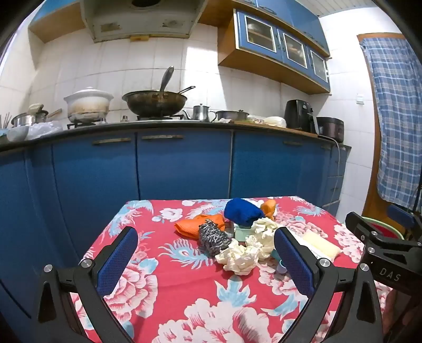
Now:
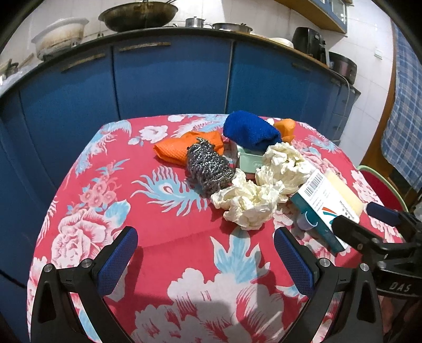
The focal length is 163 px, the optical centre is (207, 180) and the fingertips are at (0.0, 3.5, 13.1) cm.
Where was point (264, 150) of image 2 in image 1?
[251, 225]
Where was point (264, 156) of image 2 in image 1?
[251, 228]
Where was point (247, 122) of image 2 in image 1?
[240, 207]
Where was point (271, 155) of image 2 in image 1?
[255, 227]
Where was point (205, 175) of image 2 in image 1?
[211, 243]
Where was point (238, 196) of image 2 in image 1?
[231, 252]
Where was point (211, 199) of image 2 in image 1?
[215, 258]
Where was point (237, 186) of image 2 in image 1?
[231, 247]
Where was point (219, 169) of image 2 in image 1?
[220, 239]
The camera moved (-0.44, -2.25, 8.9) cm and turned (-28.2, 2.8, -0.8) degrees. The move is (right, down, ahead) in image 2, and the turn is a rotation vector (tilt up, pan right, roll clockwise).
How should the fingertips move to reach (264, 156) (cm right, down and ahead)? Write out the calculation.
Same point in image 1: (251, 228)
Lens distortion: small
Without the rotation = (251, 228) rotated by (28.2, -2.8, 0.8) degrees = (242, 146)
Parallax in x = 242 - 264 = -22 px
Pixels from centre = 242 - 207 = 35 px
Depth = (focal length × move right - pixels from centre × move ahead) / parallax = (163 × (-0.44) - 35 × 8.9) / (-22) = (-71.72 - 311.5) / (-22) = -383.22 / (-22) = 17.4 cm
Right of the camera ≈ 6.4 cm
Down from the camera ≈ -2.8 cm
Offset = (right, down, depth) - fingertips = (6.4, -2.8, 17.4) - (0.0, 3.5, 13.1) = (6.4, -6.3, 4.3) cm
Between the fingers? no
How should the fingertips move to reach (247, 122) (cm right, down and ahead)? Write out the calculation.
Same point in image 1: (240, 207)
Lens distortion: too large to triangulate
Depth by eye ≈ 19.5 cm
Right of the camera ≈ 5.1 cm
Down from the camera ≈ -7.4 cm
Offset = (right, down, depth) - fingertips = (5.1, -7.4, 19.5) - (0.0, 3.5, 13.1) = (5.1, -10.9, 6.4) cm
Between the fingers? no
